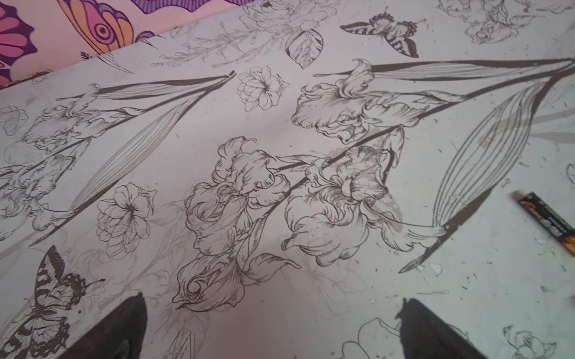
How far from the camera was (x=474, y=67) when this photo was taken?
0.266 metres

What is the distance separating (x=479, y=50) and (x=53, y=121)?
47.5 centimetres

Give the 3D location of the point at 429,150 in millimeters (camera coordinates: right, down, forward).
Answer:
(118, -24, 227)

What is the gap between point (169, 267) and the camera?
198 mm

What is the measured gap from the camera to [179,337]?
176 mm

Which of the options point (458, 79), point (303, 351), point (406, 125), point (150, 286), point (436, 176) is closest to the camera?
point (303, 351)

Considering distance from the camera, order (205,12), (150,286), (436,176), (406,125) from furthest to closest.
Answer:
(205,12), (406,125), (436,176), (150,286)

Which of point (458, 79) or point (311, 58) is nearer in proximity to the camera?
point (458, 79)

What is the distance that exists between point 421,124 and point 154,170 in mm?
249

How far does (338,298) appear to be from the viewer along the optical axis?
0.181 metres

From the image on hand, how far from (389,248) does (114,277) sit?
20.8 cm

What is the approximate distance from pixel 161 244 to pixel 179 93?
0.165 metres

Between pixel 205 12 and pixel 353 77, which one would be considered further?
pixel 205 12

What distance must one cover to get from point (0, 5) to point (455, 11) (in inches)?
21.69

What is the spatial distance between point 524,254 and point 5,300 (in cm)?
37.9

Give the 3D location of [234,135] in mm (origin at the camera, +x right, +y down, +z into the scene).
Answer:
(-53, -41, 253)

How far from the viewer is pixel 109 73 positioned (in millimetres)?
318

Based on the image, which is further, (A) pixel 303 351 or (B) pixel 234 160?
(B) pixel 234 160

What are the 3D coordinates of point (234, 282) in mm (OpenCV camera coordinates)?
(-39, 69, 190)

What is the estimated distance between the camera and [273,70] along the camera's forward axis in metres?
0.292

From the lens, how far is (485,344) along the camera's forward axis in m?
0.164

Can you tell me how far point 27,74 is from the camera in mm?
352

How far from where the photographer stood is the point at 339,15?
12.98 inches
